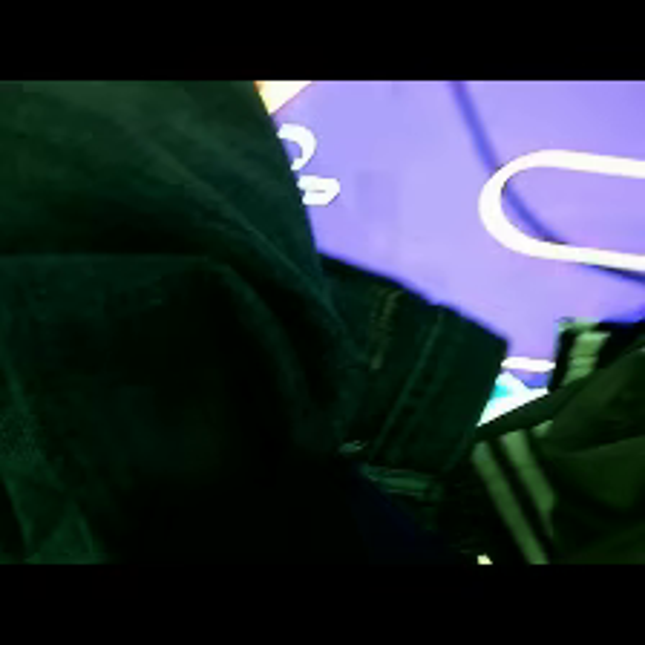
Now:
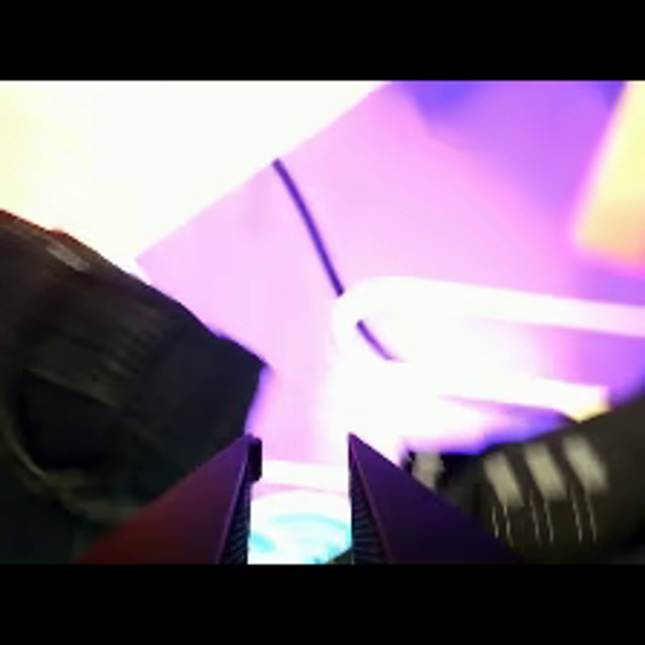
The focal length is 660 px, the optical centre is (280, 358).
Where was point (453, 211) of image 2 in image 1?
out of view
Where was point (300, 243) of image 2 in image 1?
[454, 120]
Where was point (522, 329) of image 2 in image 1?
out of view
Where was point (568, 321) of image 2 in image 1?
out of view
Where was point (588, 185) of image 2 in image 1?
out of view
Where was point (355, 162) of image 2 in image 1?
out of view
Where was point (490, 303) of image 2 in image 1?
out of view
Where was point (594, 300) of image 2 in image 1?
out of view
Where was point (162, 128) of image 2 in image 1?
out of view
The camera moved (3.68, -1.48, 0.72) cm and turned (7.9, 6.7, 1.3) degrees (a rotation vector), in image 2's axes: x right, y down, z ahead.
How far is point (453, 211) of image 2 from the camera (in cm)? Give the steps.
Match in image 1: out of view, so can't triangulate
Estimated depth ~ 36.9 cm
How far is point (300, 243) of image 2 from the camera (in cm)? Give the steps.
Match in image 1: (454, 120)
Lens distortion: small
With the camera's turn undone = (454, 120) rotated by (-7.9, -6.7, -1.3) degrees = (364, 220)
Shift in x = 364 - 300 = 64 px
Pixels from centre = 364 - 280 = 84 px
Depth = (focal length * move right - pixels from centre * move ahead) / shift = (660 * 3.68 - 84 * 0.72) / 64 = (2428.8 - 60.48) / 64 = 2368.32 / 64 = 37.0 cm
